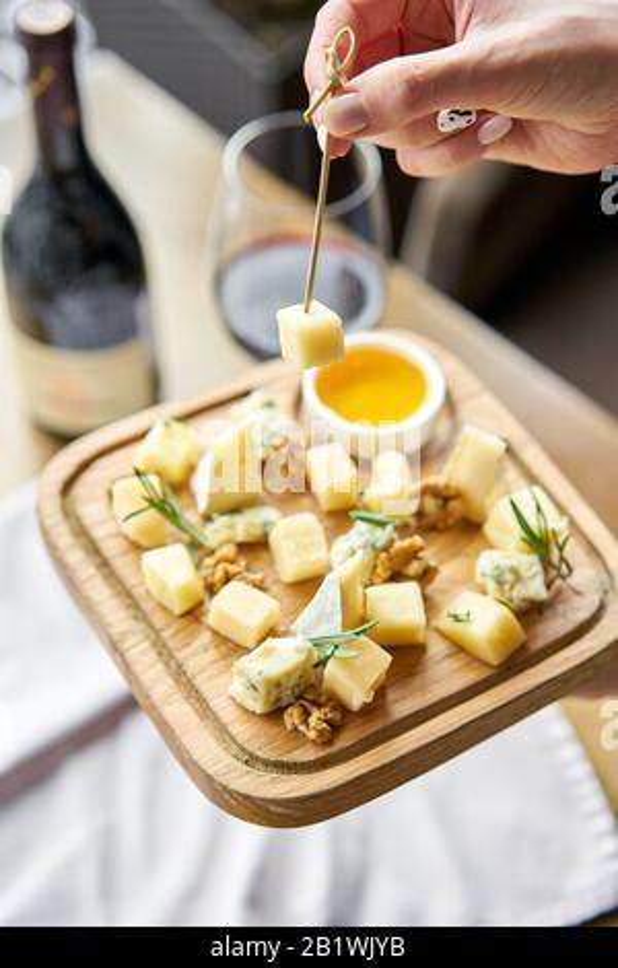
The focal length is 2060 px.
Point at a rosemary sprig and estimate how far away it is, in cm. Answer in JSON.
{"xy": [544, 542], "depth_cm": 88.6}
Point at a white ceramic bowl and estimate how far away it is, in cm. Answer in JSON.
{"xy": [390, 431], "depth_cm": 93.7}
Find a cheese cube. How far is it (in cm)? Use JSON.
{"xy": [476, 470], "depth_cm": 90.9}
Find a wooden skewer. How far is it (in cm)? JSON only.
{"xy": [324, 169], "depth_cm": 73.0}
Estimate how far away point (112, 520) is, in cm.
91.9
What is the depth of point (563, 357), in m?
1.377
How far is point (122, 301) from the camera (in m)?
1.086
